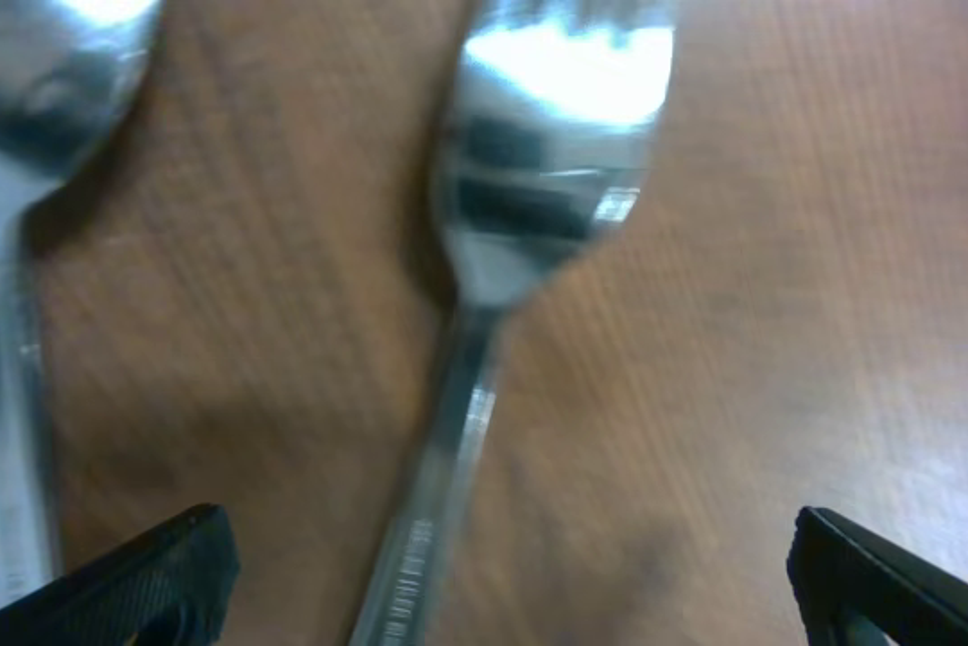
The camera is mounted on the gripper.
Centering the tool tip on the spoon at (9, 108) calls for a sideways translation of 2.5 inches to the left.
The forward offset of the spoon at (9, 108) from the gripper's fingertips along the gripper's axis is 0.2 inches.
From the viewpoint of this photo, the metal fork at (529, 180) is 3.4 inches away.
In this camera frame, the fingers aim at the spoon at (9, 108) once they move up.
In the gripper frame, the vertical correction needed to align with the metal fork at (529, 180) is 2.1 inches up.
